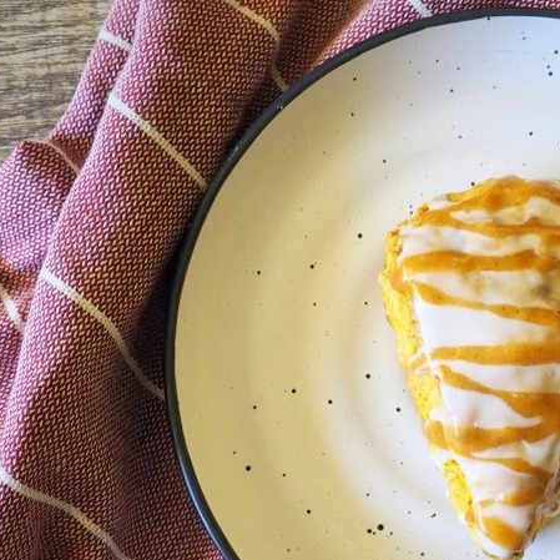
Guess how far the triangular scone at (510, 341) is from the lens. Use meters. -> 0.358 m.
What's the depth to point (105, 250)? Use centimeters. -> 37.3 cm.
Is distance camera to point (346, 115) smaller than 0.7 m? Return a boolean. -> True
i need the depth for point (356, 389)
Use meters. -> 0.398 m.
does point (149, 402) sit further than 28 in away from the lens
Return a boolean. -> False
